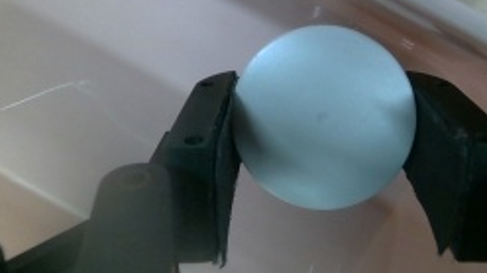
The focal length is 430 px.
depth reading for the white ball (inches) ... 3.5
